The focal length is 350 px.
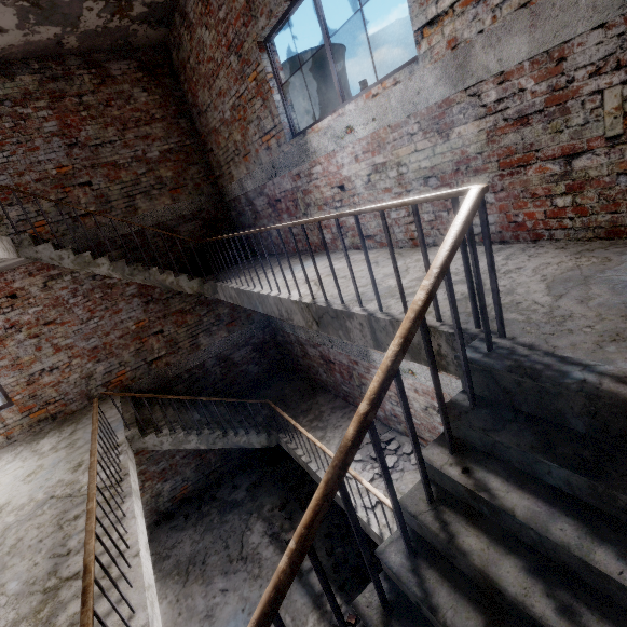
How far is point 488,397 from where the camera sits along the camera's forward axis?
1.79m

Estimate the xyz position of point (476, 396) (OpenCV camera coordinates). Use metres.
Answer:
(0.84, 0.43, 1.83)

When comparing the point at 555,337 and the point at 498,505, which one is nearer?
the point at 498,505

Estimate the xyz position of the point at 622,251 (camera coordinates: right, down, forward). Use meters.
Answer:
(2.08, -0.42, 2.36)

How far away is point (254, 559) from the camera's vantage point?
702 centimetres

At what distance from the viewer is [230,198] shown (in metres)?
8.14

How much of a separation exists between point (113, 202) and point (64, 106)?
1.95 m

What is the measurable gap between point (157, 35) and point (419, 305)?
345 inches

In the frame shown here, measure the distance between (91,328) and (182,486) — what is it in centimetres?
464

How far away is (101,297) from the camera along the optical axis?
24.4ft

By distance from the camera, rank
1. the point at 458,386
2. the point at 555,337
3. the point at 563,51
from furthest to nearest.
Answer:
the point at 458,386 > the point at 563,51 > the point at 555,337

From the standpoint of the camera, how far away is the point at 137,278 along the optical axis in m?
5.62

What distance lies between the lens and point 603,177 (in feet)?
8.05

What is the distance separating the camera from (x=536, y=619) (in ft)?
3.94

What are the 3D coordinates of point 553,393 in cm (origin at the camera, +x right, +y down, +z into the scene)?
(100, 33, 148)

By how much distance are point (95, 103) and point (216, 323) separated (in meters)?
5.37

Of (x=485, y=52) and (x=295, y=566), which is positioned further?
(x=485, y=52)

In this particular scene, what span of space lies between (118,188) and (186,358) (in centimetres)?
418

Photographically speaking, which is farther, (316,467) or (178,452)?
(178,452)

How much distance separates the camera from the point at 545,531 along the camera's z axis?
1295mm

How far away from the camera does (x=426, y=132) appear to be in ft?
11.1

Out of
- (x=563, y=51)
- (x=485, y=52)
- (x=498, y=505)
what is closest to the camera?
(x=498, y=505)

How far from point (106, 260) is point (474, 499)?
18.8 feet
